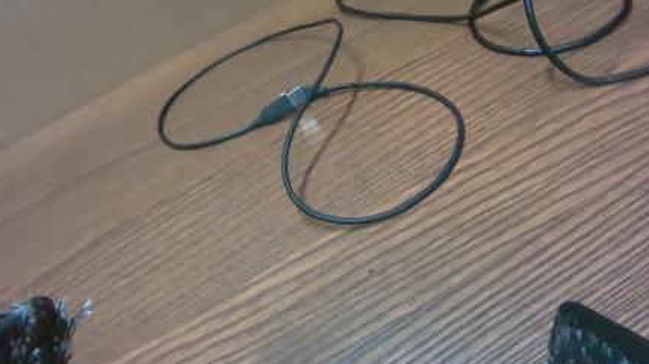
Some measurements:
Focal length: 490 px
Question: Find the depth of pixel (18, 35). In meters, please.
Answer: 0.505 meters

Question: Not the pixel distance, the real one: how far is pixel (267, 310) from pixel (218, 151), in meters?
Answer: 0.167 meters

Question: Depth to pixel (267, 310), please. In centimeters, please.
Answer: 27.8 centimeters

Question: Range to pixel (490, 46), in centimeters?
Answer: 38.0 centimeters

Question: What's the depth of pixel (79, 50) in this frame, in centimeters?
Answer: 53.7 centimeters

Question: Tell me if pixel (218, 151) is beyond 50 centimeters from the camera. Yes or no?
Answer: no

